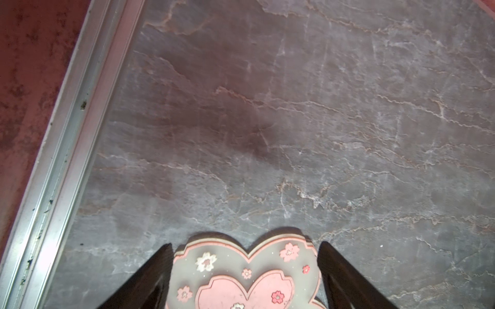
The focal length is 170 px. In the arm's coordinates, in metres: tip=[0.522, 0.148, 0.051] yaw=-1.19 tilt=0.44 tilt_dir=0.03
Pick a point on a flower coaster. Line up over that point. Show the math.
Flower coaster: at (241, 275)
Spot straight below the gripper: (236, 223)
Gap right in the image ~ 0.003 m
Gap up in the image ~ -0.038 m
Image right, in the arm's axes = (cos(yaw), sin(yaw)) = (cos(-1.19), sin(-1.19)) = (0.372, -0.928)
Image up, in the arm's axes = (-sin(yaw), cos(yaw)) = (0.928, 0.372)
Move = gap right * image right + gap up * image up = 0.003 * (0.372, -0.928) + (-0.038) * (0.928, 0.372) = (-0.034, -0.017) m
Target = tip + move = (0.522, 0.148) + (-0.034, -0.017) = (0.488, 0.131) m
Distance to move = sqrt((-0.034)**2 + (-0.017)**2) = 0.038 m
Lined up before the move (within 0.02 m)? 0.038 >= 0.02, so no
